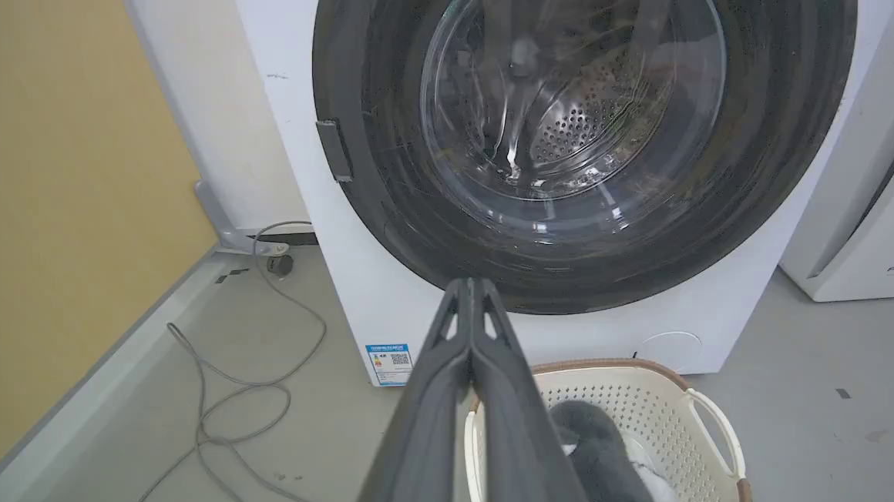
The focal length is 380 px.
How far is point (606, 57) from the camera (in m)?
0.383
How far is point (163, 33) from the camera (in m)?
0.787
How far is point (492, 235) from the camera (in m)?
0.466
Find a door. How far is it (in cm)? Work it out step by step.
Location: (374, 153)
Edges: (326, 157), (812, 157)
Size in the image = 812 - 326 = 486 px
Actual size ≈ 48.3 cm
Depth = focal length · actual size / size in the image = 380 · 48.3 / 486 = 37.8 cm
